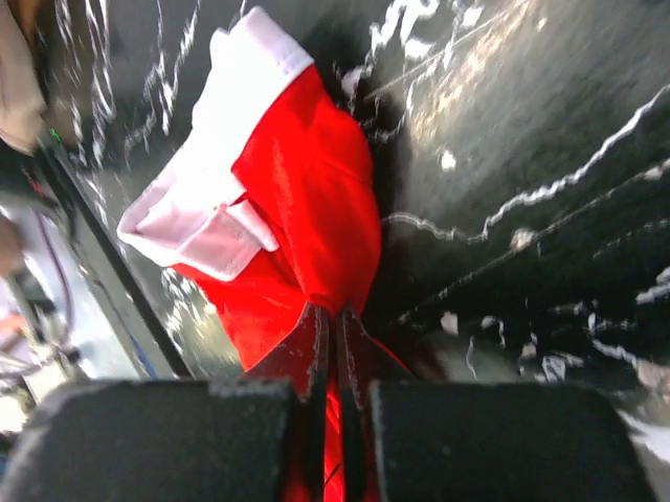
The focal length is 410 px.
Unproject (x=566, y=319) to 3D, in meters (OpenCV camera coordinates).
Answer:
(0.055, 0.015, 0.098)

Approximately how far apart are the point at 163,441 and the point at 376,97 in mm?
103

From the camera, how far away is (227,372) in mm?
270

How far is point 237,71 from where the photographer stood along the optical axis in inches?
4.41

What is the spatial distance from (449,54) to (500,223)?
1.64 inches

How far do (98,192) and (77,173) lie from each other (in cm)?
4.4

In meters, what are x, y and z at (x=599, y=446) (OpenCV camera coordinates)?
(0.020, 0.014, 0.031)

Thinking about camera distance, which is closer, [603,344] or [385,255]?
[603,344]

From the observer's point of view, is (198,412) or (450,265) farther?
(450,265)

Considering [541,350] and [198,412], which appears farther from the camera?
[541,350]

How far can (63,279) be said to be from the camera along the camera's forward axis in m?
0.565

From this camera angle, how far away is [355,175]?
0.379 ft

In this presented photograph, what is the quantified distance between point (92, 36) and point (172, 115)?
0.086 meters

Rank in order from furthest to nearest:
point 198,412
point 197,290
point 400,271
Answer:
point 197,290 > point 400,271 > point 198,412

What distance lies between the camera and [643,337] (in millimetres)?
87

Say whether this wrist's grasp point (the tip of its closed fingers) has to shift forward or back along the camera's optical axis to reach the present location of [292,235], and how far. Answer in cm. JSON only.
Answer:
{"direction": "back", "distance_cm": 3.0}

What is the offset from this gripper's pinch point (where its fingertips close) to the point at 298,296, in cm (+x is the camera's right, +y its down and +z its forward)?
(-1.2, -0.5, -0.6)

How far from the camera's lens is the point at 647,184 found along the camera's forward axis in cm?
7.7

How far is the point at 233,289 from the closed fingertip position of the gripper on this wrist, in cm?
4.0

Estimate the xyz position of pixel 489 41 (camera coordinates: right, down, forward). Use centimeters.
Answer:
(3.2, -4.6, 8.8)

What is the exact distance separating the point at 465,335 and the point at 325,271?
0.046 metres

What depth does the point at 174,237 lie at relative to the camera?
14.7 cm

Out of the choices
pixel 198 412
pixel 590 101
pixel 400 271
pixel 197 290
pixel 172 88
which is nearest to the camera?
pixel 198 412

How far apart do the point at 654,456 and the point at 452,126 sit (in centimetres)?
9.1

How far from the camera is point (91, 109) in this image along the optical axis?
271mm

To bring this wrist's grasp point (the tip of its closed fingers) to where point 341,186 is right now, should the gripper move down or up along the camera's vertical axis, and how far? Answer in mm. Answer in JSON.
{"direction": "up", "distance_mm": 39}

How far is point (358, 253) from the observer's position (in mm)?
124
